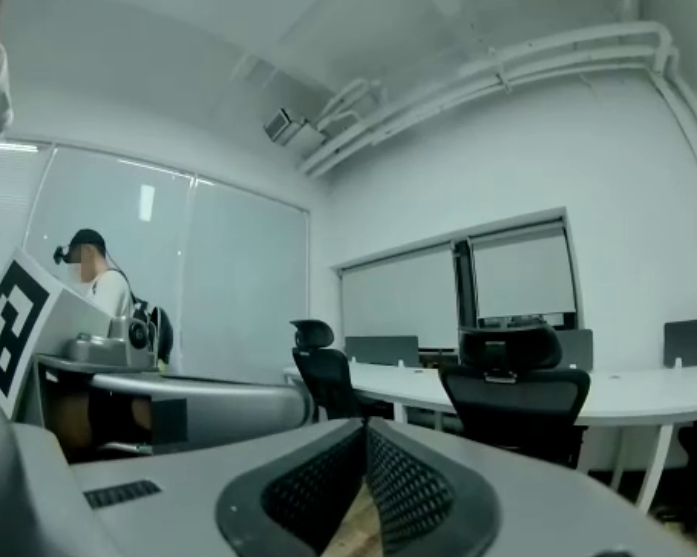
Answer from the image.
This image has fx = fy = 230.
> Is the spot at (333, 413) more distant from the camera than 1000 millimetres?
Yep
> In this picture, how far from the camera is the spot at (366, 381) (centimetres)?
About 130.8 centimetres
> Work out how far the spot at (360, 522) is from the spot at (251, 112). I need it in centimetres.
About 355.7 centimetres
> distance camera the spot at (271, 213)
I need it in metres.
About 2.176 metres
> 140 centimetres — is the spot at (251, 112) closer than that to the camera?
Nope
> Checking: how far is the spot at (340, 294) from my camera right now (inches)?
About 100.1 inches
